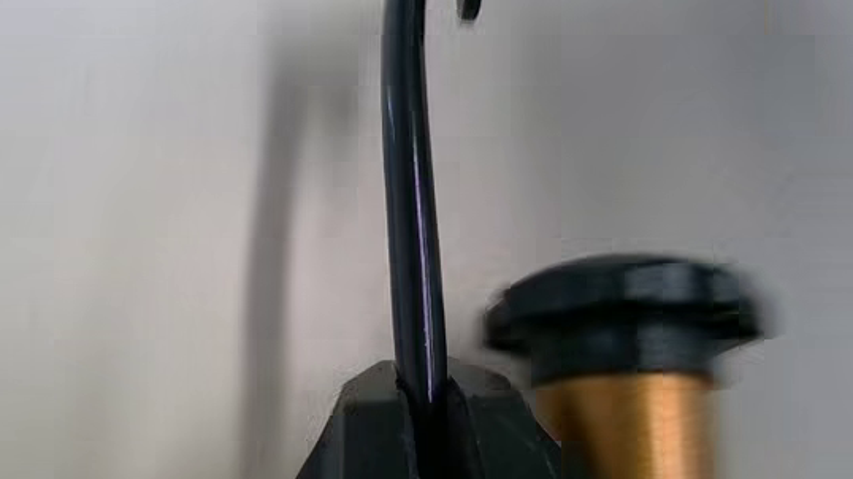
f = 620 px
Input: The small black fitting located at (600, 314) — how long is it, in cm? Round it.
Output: About 4 cm
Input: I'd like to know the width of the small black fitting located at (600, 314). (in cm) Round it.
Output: About 2 cm
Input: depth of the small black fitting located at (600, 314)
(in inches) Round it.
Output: About 4 in
